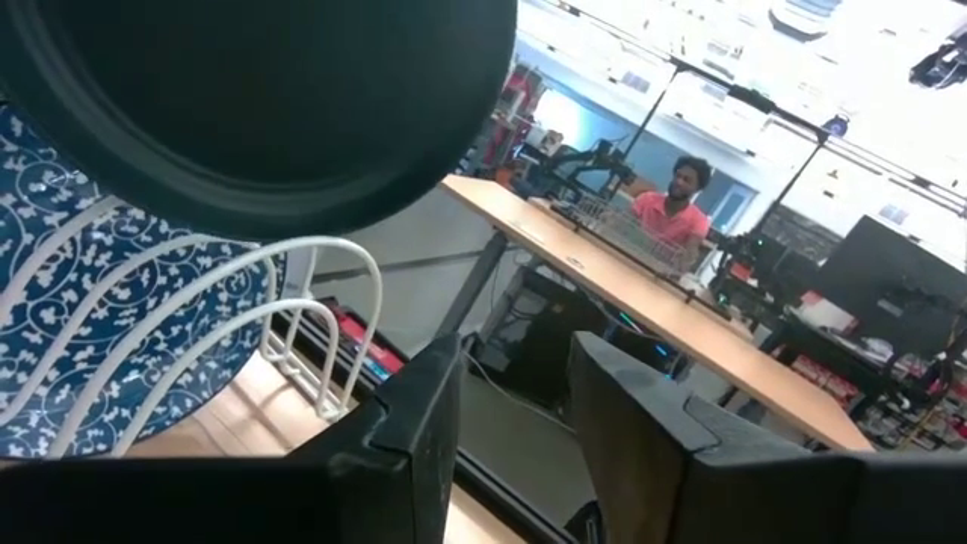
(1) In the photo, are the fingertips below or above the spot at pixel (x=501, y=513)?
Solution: above
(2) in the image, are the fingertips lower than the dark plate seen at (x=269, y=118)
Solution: yes
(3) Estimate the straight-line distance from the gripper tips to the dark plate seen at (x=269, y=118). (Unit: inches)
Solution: around 6.3 in
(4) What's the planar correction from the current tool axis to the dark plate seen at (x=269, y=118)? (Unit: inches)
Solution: 3.9 in left / 1.7 in up
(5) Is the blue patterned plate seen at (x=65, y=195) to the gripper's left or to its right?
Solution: left
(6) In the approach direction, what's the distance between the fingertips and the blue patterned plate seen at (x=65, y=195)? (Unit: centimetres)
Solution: around 11.8 cm
